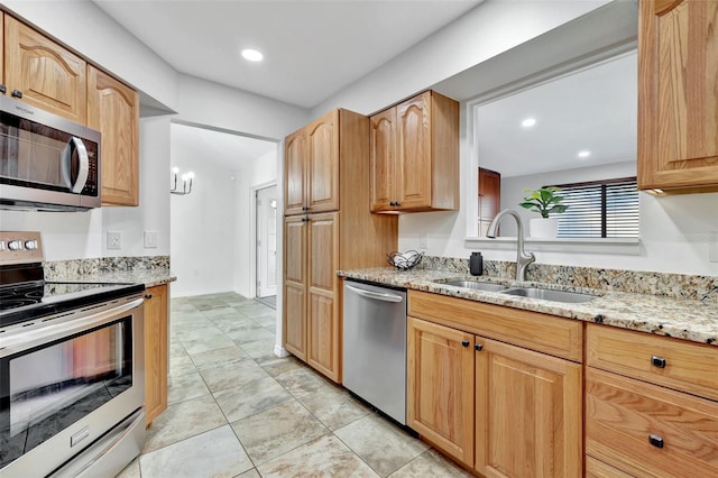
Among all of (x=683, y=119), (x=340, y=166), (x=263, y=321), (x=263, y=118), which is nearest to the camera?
(x=683, y=119)

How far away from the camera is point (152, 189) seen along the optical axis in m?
2.46

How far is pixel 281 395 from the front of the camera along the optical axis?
236 cm

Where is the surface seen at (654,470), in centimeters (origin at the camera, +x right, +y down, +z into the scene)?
(95, 75, 101)

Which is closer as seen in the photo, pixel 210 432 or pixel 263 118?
pixel 210 432

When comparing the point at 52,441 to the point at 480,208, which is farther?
the point at 480,208

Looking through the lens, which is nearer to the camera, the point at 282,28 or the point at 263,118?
the point at 282,28

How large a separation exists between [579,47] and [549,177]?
157cm

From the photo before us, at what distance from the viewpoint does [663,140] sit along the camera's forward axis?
1.19 m

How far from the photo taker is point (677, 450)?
0.97 metres

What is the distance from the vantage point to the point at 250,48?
2279 millimetres

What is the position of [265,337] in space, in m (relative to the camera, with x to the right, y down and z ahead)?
(-1.12, 1.17, 3.72)

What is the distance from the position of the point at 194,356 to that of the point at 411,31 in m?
3.41

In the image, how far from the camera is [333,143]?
7.96 feet

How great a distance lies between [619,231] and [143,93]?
3368 millimetres

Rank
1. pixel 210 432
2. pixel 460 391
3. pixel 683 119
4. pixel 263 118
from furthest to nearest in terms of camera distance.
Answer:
pixel 263 118 > pixel 210 432 > pixel 460 391 > pixel 683 119

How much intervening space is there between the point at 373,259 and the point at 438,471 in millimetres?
1468

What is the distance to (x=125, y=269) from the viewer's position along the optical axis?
7.61 feet

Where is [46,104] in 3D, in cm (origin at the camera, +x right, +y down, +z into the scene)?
(-162, -69, 161)

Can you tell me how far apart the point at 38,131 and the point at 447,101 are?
91.6 inches

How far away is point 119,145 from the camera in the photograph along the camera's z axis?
203 centimetres

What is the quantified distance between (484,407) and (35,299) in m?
2.04

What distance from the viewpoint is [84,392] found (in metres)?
1.40
